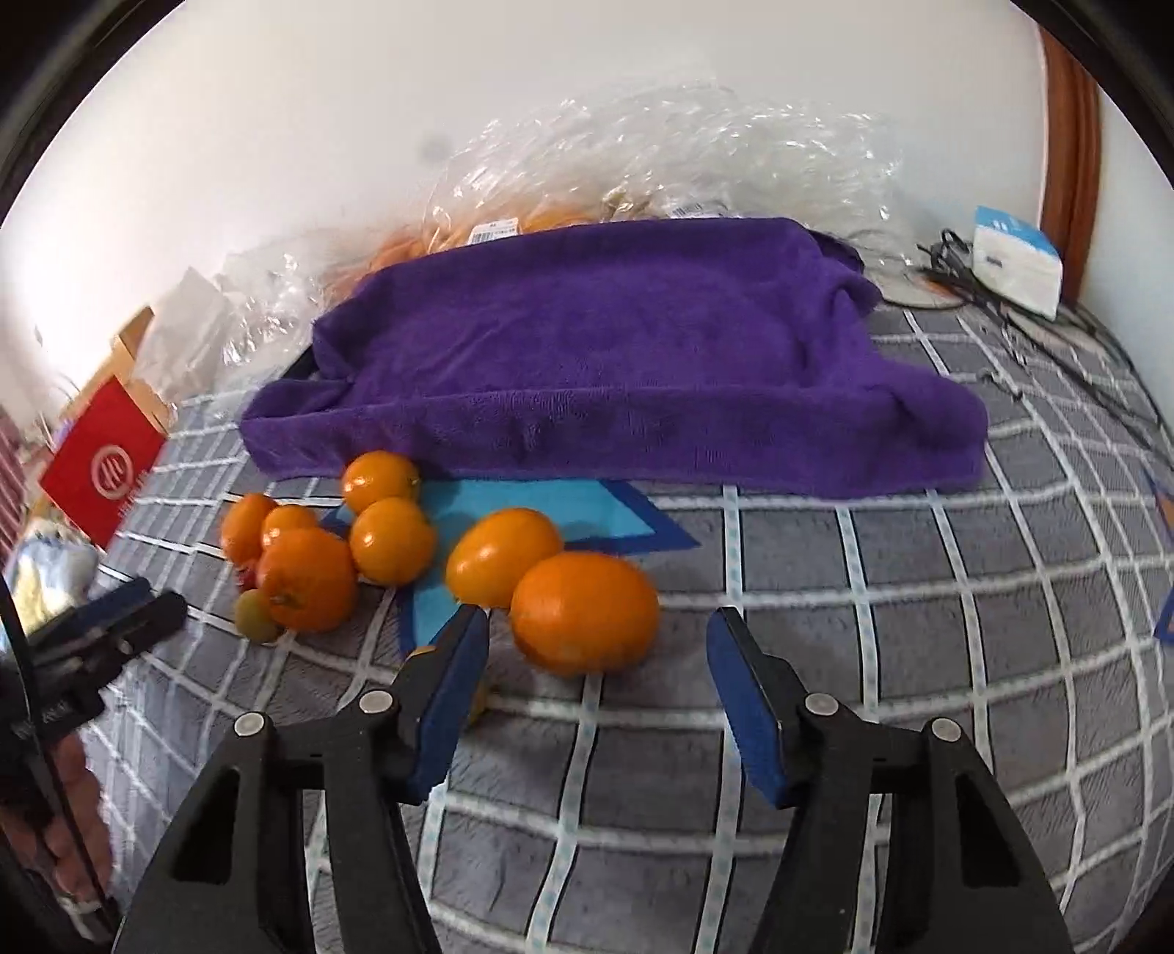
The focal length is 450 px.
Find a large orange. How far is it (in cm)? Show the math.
Pixel: (580, 610)
Edge pixels: (511, 613), (658, 613)
Apparent size = 658 − 511 = 147 px
True size ≈ 3.9 cm
Depth = focal length × true size ÷ apparent size = 450 × 3.9 ÷ 147 = 11.9 cm
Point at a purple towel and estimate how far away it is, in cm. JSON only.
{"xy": [703, 349], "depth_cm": 21.2}
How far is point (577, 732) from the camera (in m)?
0.118
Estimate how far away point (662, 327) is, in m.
0.233
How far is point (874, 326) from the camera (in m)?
0.214
